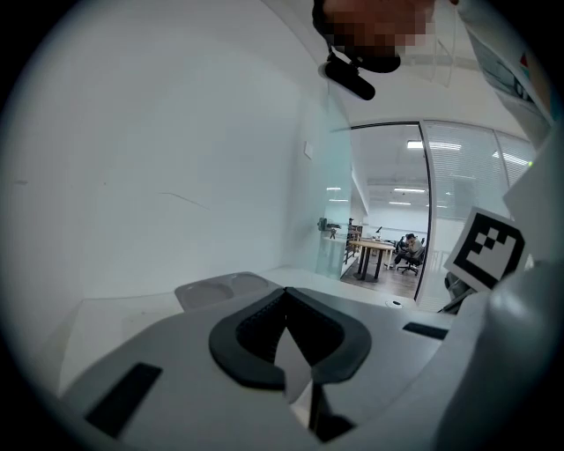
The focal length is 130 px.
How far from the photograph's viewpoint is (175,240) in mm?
292

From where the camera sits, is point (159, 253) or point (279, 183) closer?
point (159, 253)

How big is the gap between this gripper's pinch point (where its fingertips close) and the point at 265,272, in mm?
472

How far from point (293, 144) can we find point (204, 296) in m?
0.722

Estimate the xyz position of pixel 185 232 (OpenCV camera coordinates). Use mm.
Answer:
(-260, 19, 311)

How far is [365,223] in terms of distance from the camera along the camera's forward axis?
4476 mm

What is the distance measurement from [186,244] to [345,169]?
4.524 feet

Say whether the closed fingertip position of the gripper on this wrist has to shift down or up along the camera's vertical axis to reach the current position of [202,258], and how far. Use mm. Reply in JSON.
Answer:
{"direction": "down", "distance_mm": 44}

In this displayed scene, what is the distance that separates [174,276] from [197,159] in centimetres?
32.5

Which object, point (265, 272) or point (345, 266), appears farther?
point (345, 266)

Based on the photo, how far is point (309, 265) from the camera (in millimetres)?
921

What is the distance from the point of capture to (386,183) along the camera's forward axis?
3.675 m

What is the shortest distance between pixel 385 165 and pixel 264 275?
4.886 m

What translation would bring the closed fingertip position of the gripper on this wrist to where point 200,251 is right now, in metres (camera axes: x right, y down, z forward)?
(-0.247, 0.022, 0.239)

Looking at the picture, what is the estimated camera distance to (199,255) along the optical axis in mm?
347

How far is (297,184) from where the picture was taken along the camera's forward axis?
68.9 cm

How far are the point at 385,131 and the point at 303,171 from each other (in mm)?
3560

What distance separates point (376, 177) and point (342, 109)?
3.809 metres

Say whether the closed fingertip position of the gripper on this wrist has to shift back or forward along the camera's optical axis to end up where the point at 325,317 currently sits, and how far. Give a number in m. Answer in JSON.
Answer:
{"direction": "back", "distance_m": 0.048}

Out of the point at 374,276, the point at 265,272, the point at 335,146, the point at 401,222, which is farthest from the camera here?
the point at 401,222

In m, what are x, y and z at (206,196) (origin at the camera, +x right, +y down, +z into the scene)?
(-0.217, -0.083, 0.346)

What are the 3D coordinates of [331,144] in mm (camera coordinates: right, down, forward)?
(386, -644, 915)

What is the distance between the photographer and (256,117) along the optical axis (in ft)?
1.394

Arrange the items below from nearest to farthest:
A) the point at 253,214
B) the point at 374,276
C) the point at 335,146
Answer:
the point at 253,214
the point at 335,146
the point at 374,276

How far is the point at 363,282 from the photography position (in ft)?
7.508

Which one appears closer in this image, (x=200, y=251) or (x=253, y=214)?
(x=200, y=251)

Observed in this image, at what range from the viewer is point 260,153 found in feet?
1.556
